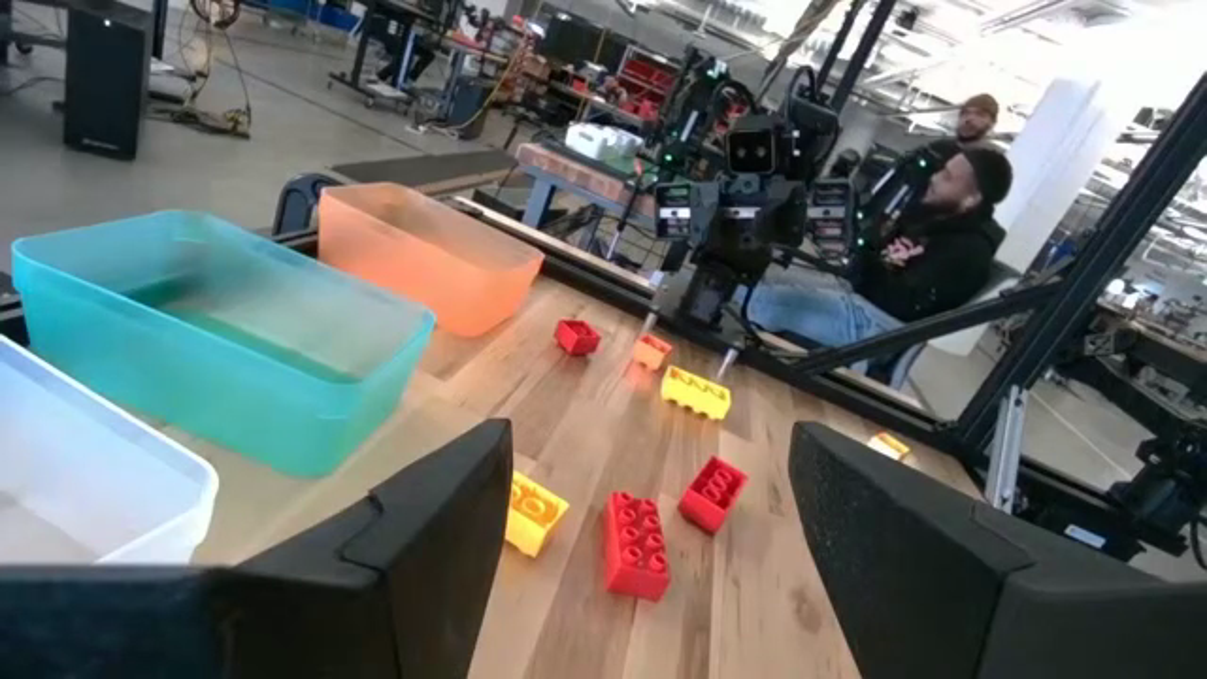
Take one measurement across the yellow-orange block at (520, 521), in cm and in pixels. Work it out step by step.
Actual span ~ 3.5 cm
Edges: (509, 540), (542, 487)
Apparent span = sqrt((542 - 509)**2 + (540 - 487)**2) = 62 px
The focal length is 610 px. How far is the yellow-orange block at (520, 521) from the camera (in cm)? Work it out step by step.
Distance from the camera = focal length * actual span / apparent span = 610 * 3.5 / 62 = 34.4 cm
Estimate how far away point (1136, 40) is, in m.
3.651
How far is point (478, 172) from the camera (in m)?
4.569
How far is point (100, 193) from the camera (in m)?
2.374
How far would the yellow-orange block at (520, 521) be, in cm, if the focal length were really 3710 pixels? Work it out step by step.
Distance from the camera = focal length * actual span / apparent span = 3710 * 3.5 / 62 = 209.4 cm
